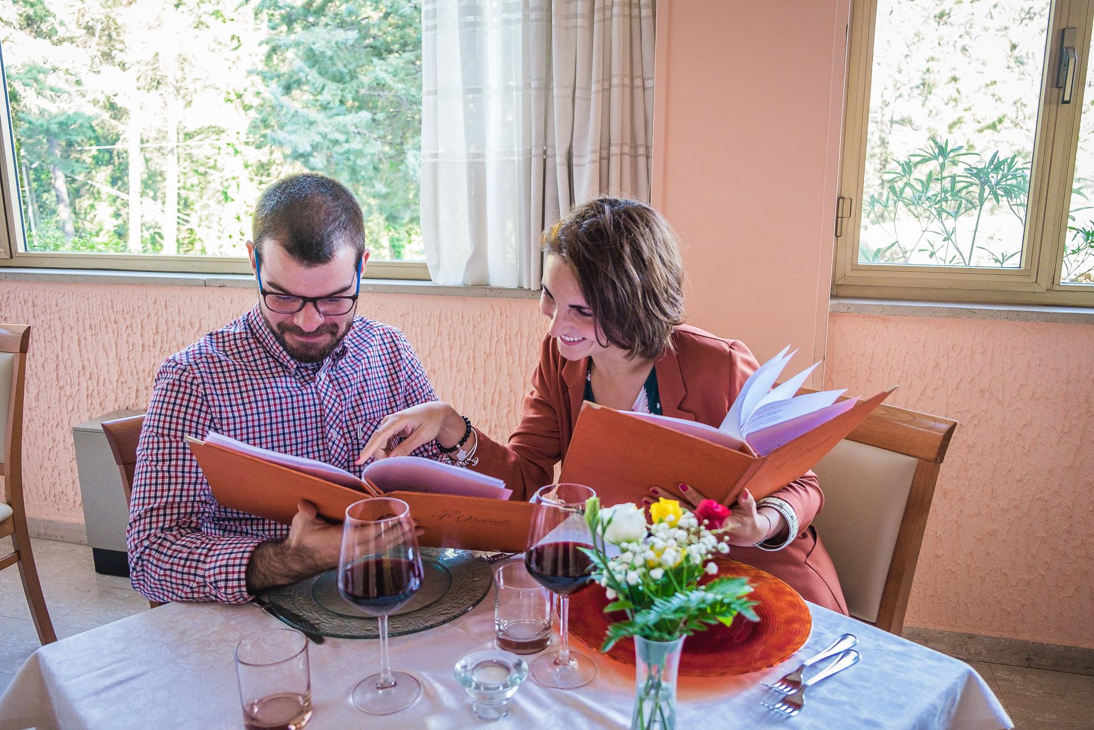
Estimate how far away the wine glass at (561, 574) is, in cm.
80.7
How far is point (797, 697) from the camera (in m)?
0.839
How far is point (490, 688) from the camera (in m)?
0.837
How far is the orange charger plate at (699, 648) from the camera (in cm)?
91.7
